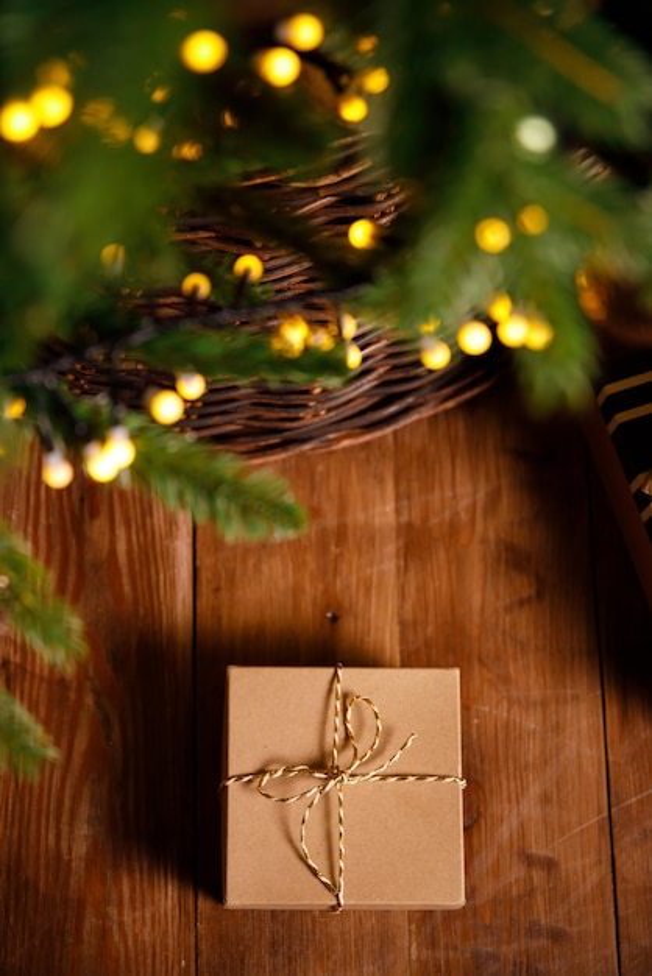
check: width of the twine bow at column 337, row 780 < 2in? Return JSON. Answer: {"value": false}
narrower than 10in, the gift box at column 343, row 788? Return JSON. Answer: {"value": true}
When you look at this photo, can you tell me which of the two, the twine bow at column 337, row 780 or the pine branch at column 212, row 485, is positioned farther away from the camera that took it? Return JSON. Answer: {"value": "twine bow"}
how far is it the pine branch at column 212, row 485 to the gift box at column 343, row 788
Measure in inches. Return JSON. Answer: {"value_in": 13.8}
Estimate how far from the lens the gift box at column 343, row 788 is. Measure in inches. Return JSON. Answer: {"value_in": 40.4}
